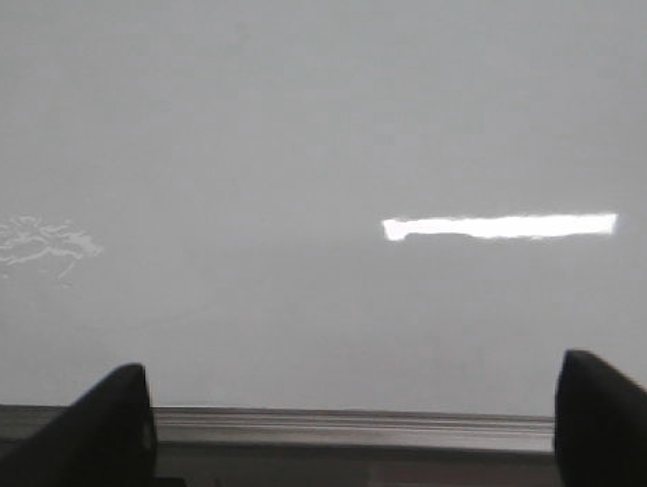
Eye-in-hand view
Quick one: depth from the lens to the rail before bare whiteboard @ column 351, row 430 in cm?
35.6

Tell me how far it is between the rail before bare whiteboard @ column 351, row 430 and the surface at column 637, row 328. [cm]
15.2

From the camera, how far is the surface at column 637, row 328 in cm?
33.2

